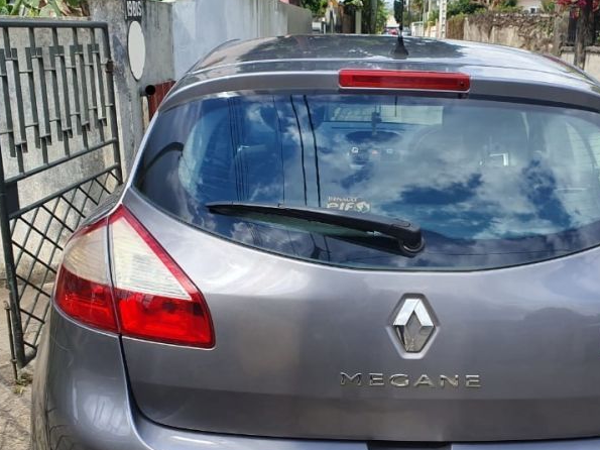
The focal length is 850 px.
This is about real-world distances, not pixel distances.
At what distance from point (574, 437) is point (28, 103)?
14.8 feet

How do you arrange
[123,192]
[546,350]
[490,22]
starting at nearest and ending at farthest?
[546,350] < [123,192] < [490,22]

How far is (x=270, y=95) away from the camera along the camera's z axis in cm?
231

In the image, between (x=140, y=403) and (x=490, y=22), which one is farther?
(x=490, y=22)

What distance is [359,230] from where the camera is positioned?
2.07 m

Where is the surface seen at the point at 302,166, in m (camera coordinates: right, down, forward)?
(0.01, -0.15, 2.22)

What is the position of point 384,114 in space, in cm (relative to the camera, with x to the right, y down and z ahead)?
(23, -29, 226)

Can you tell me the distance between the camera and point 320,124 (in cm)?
228

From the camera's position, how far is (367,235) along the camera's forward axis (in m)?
2.07

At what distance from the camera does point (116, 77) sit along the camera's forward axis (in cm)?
572

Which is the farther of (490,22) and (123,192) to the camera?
(490,22)

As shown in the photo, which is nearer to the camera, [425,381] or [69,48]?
[425,381]

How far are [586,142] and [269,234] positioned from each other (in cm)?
91

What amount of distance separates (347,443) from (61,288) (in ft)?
2.84

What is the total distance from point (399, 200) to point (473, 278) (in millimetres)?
289

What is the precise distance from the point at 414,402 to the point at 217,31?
790cm

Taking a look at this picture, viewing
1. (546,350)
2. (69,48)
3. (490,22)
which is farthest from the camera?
(490,22)

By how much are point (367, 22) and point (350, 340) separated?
126 feet

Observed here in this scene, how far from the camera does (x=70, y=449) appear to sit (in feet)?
7.11

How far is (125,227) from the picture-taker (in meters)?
2.25

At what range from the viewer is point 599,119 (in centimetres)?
232

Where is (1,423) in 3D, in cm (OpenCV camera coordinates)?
(-131, 88, 388)

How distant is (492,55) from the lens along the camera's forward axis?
9.04ft
